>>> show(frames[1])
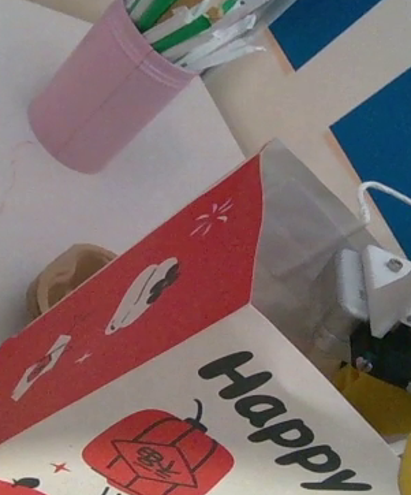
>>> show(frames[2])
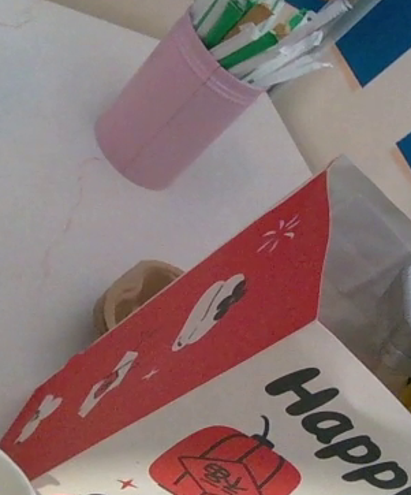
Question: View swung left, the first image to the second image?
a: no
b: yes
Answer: b

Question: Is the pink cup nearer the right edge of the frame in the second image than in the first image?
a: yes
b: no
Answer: a

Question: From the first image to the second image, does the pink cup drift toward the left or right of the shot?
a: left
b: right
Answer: b

